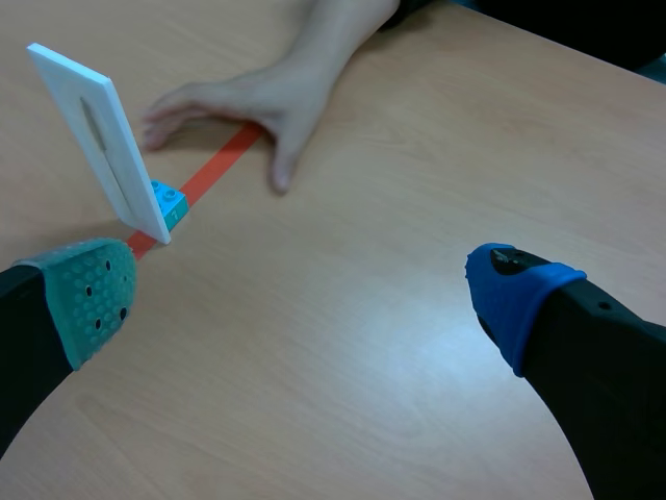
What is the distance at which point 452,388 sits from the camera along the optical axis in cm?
29.1

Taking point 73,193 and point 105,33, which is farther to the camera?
point 105,33

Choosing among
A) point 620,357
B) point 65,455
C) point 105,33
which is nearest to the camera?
point 620,357

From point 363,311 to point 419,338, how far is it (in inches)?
1.83

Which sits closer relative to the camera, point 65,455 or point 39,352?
point 39,352

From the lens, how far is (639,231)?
384 mm

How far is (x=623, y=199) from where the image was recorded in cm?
40.2

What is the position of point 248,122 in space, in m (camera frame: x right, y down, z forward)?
(-0.090, -0.124, 0.402)

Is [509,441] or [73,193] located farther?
[73,193]

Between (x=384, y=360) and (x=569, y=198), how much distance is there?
0.830 feet

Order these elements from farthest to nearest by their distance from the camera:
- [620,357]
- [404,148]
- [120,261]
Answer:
[404,148]
[120,261]
[620,357]

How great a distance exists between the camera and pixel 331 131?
1.336 ft

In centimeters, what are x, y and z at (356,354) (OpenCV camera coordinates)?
(1.2, 7.8, 29.7)

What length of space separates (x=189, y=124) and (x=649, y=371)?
0.407 m

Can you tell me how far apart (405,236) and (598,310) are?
28.2 cm

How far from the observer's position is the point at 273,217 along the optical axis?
34.9 cm

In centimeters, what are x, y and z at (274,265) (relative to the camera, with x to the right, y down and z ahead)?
(-5.2, 1.4, 32.7)

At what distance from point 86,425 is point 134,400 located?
30mm

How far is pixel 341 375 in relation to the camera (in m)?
0.288

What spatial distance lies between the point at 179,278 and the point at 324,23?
26.7 centimetres

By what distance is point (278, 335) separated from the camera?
0.977 feet

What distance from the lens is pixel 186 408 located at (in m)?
0.267

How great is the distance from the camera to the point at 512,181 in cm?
39.9
